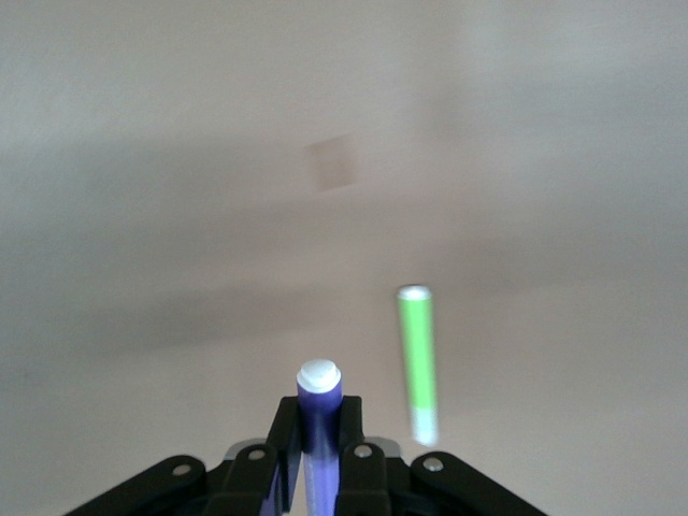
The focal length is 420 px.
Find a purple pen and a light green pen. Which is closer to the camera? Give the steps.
Purple pen: pixel (320, 400), depth ≈ 14.2 cm
Light green pen: pixel (416, 360), depth ≈ 30.0 cm
Comparison: 14.2 < 30.0
Closer: purple pen
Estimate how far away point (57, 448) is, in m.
0.30
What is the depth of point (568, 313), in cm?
30.2
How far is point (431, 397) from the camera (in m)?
0.31
